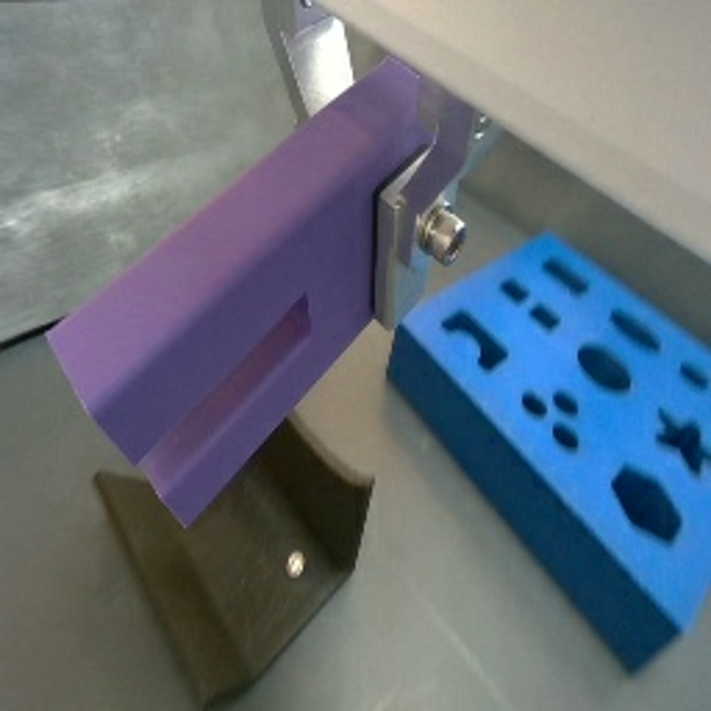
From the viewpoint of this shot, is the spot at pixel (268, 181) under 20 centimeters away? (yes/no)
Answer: Yes.
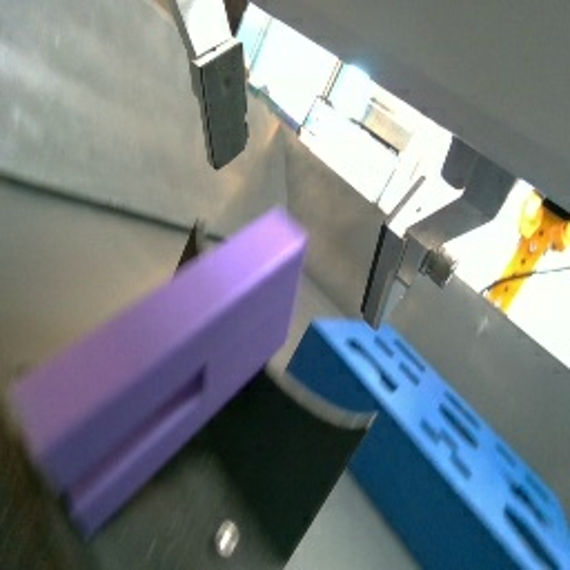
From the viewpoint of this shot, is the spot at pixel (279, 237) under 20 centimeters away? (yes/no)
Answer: Yes.
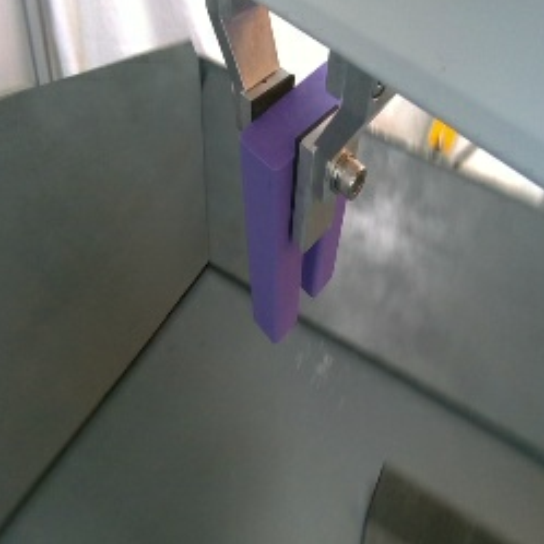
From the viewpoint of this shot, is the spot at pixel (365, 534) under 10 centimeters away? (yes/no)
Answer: No.
